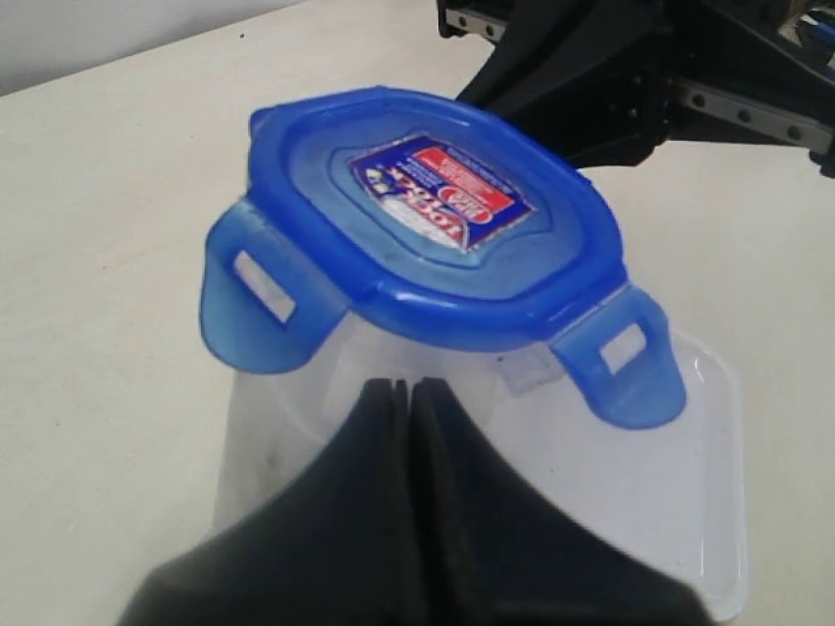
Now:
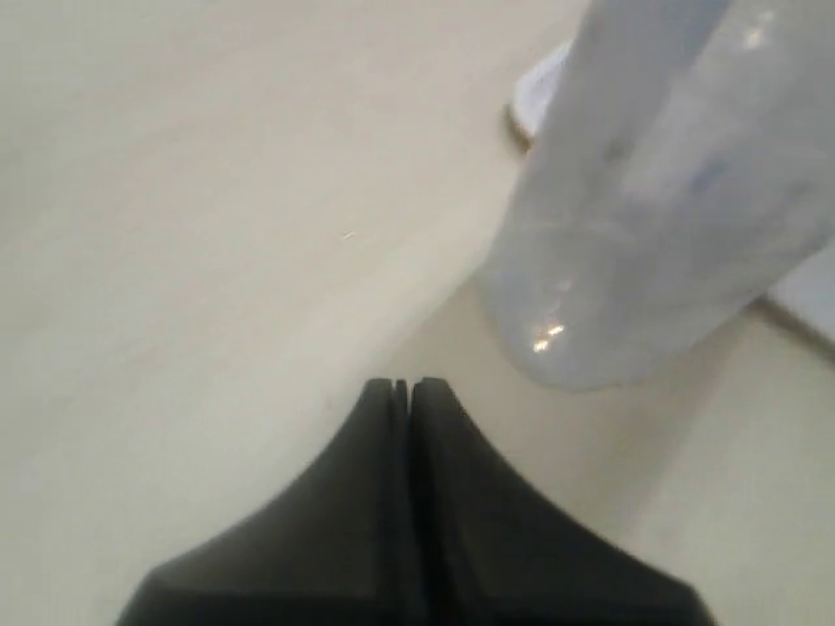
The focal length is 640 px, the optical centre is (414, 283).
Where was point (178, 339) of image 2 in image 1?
out of view
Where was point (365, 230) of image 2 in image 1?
[93, 510]
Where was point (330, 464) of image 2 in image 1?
on the gripper
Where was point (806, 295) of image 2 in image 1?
hidden
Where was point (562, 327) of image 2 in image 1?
hidden
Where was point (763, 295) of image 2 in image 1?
hidden
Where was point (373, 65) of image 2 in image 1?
[102, 330]
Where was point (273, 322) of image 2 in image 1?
out of view
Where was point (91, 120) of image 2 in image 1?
out of view
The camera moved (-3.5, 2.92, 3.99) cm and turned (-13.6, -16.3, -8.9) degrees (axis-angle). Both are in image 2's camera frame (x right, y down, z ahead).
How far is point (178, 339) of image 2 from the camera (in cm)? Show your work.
Same point in image 1: out of view, so can't triangulate
Depth ≈ 21.2 cm
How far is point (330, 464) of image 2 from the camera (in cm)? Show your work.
Same point in image 1: it moves with the camera, so can't triangulate
Depth ≈ 8.3 cm
